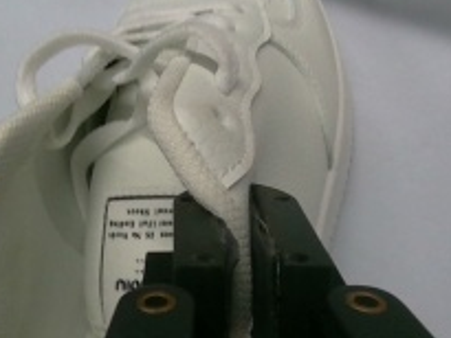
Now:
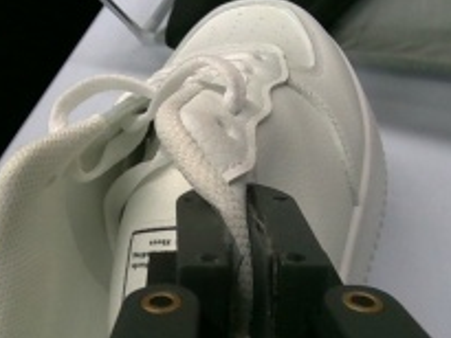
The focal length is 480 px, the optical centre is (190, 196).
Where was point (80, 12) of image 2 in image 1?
out of view
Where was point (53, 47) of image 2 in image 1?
out of view
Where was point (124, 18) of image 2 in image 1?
out of view
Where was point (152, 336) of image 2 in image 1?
on the gripper
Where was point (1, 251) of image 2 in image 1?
moved
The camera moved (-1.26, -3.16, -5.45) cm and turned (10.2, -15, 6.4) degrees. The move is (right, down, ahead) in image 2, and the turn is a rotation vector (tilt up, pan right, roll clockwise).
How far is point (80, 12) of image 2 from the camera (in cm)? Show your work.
Same point in image 1: out of view, so can't triangulate
Depth by eye ≈ 132.6 cm
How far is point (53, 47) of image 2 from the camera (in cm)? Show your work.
Same point in image 1: out of view, so can't triangulate
Depth by eye ≈ 131.9 cm
